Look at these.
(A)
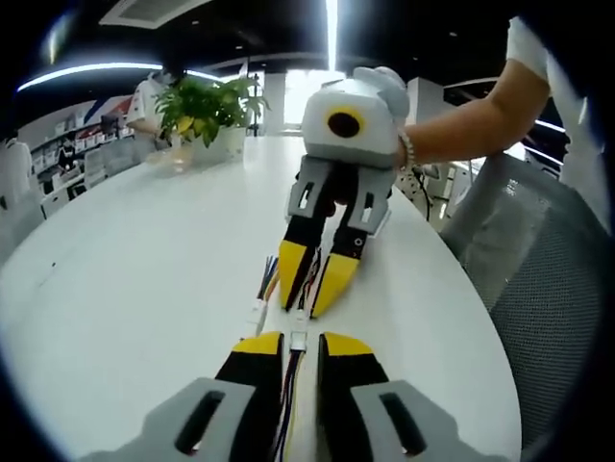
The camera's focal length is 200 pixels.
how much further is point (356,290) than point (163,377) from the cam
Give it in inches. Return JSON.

{"estimate_in": 3.3}

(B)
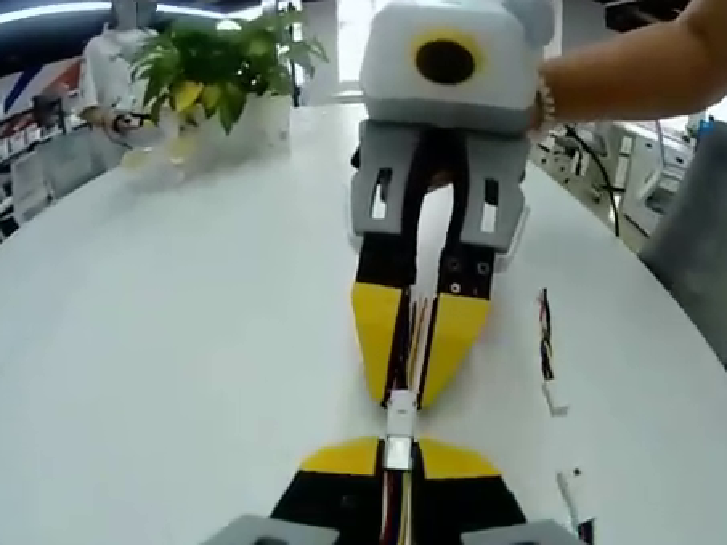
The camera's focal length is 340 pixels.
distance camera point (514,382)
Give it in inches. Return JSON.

{"estimate_in": 5.9}

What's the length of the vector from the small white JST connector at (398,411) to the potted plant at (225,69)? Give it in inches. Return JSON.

{"estimate_in": 23.6}

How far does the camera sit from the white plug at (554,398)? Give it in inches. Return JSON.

{"estimate_in": 5.4}

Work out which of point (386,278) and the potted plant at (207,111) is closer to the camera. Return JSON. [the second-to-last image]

{"estimate": "point (386,278)"}

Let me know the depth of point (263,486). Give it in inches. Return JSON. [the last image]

{"estimate_in": 4.5}

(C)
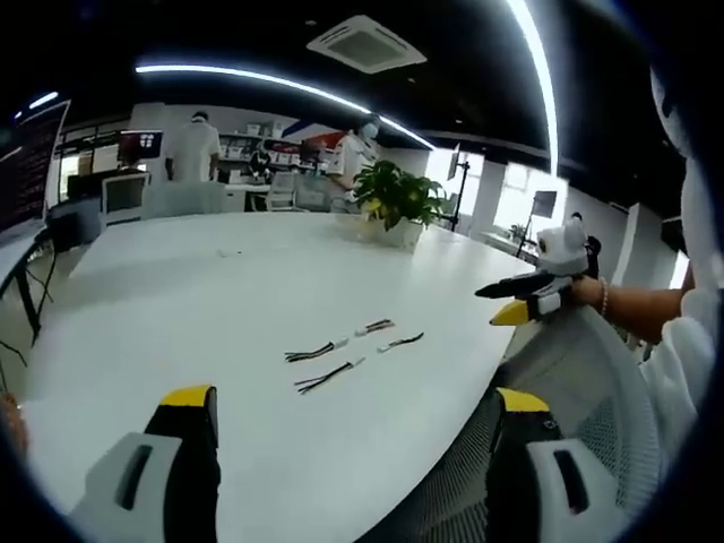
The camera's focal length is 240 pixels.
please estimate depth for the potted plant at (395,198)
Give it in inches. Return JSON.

{"estimate_in": 32.6}

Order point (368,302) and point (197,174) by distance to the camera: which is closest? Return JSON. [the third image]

{"estimate": "point (368,302)"}

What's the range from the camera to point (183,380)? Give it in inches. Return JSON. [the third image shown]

{"estimate_in": 7.6}

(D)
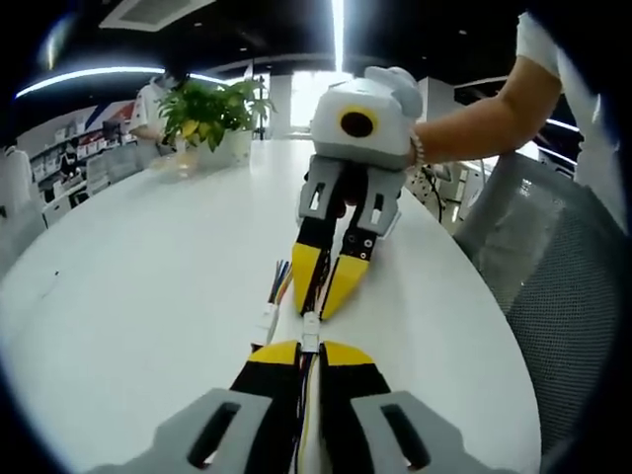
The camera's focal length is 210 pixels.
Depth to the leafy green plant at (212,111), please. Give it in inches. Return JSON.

{"estimate_in": 18.3}

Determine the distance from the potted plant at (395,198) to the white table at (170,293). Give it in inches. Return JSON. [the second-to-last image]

{"estimate_in": 29.8}

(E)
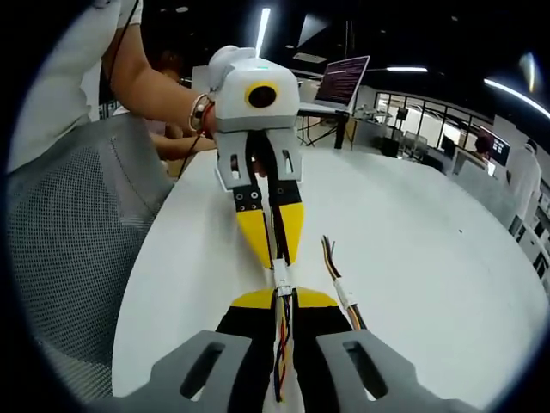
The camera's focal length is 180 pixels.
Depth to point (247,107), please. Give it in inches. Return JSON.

{"estimate_in": 5.1}

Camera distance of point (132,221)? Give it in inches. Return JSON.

{"estimate_in": 7.9}

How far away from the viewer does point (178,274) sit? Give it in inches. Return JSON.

{"estimate_in": 6.2}

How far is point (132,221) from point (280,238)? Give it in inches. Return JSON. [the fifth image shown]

{"estimate_in": 8.8}

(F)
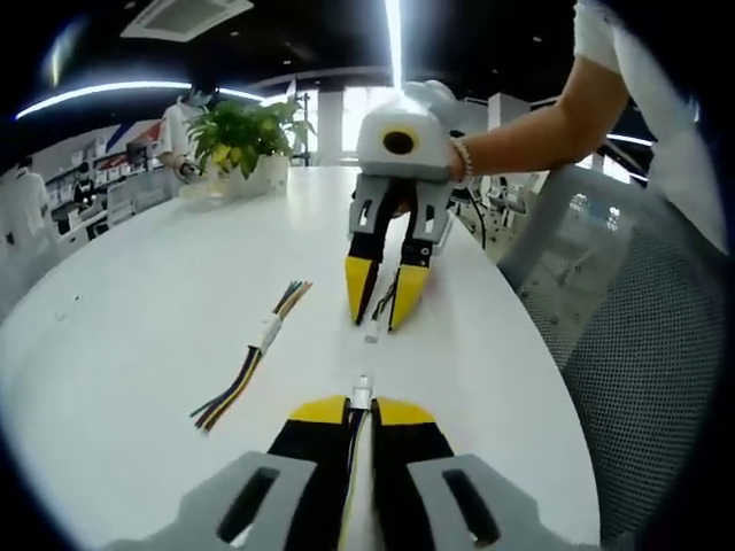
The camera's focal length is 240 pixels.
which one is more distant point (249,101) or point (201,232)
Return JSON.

{"estimate": "point (249,101)"}

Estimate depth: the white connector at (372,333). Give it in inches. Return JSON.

{"estimate_in": 6.8}

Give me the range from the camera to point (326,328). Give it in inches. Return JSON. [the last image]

{"estimate_in": 7.0}

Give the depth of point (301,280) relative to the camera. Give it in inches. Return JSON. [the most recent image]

{"estimate_in": 9.2}

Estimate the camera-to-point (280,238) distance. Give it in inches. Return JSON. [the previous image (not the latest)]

{"estimate_in": 5.9}

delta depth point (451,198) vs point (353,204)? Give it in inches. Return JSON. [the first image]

{"estimate_in": 89.1}

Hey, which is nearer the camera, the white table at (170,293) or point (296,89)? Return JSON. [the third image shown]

{"estimate": "white table at (170,293)"}

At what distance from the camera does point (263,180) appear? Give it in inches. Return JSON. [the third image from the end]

{"estimate_in": 17.9}

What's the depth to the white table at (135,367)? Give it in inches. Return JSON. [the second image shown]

{"estimate_in": 6.7}

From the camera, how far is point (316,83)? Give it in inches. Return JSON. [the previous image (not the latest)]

{"estimate_in": 194.9}

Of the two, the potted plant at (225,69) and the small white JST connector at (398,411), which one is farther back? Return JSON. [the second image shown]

{"estimate": "potted plant"}

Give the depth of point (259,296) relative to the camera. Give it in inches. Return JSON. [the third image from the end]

{"estimate_in": 6.4}

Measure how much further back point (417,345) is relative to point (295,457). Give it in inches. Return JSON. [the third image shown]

{"estimate_in": 7.7}

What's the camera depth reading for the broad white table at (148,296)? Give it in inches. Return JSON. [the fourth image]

{"estimate_in": 5.7}

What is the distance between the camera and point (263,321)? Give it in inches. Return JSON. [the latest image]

{"estimate_in": 6.7}

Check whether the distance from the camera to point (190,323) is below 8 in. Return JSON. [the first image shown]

{"estimate": true}

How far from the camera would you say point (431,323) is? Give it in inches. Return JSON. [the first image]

{"estimate_in": 5.3}

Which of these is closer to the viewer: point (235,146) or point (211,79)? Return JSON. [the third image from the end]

{"estimate": "point (235,146)"}

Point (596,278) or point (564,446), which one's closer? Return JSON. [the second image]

{"estimate": "point (564,446)"}

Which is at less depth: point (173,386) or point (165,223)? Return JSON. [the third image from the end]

{"estimate": "point (173,386)"}

